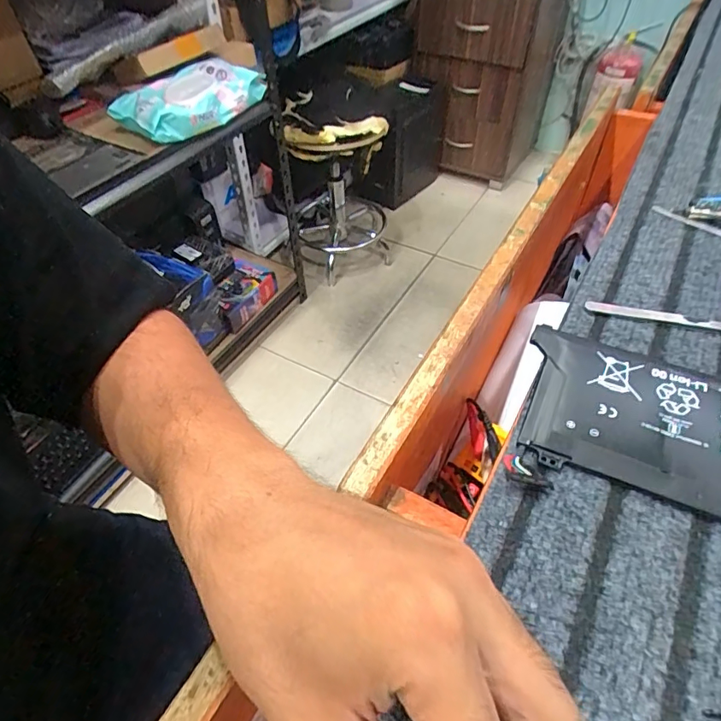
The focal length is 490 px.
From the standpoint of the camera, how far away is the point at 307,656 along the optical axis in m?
0.132

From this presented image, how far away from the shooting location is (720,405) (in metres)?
0.262

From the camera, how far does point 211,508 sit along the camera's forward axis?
16.5 cm

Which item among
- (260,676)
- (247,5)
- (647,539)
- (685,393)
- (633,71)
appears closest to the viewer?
(260,676)

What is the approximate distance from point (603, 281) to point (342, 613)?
0.989 ft

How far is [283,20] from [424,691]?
153.1 centimetres

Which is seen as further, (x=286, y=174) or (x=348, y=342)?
(x=348, y=342)

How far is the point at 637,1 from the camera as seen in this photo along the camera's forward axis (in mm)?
1365

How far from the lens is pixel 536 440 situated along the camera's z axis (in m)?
0.252

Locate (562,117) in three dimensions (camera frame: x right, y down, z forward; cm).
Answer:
(82.9, -99.7, 199.7)

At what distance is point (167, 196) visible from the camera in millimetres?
1371

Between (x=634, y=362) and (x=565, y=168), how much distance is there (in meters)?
0.240

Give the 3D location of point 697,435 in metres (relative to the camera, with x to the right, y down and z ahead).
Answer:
(0.173, 0.038, 0.250)

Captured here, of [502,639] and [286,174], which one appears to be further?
[286,174]

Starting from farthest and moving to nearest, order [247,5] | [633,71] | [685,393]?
[633,71] → [247,5] → [685,393]

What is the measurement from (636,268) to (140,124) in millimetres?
841

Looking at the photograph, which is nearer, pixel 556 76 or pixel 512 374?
pixel 512 374

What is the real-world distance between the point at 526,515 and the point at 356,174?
5.760 feet

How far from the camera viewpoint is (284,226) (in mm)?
1631

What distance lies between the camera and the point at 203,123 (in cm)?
86.7

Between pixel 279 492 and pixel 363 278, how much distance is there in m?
1.465

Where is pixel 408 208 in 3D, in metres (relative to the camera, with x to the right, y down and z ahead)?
(0.181, -0.573, 1.828)

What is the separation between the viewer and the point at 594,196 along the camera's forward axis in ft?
2.178
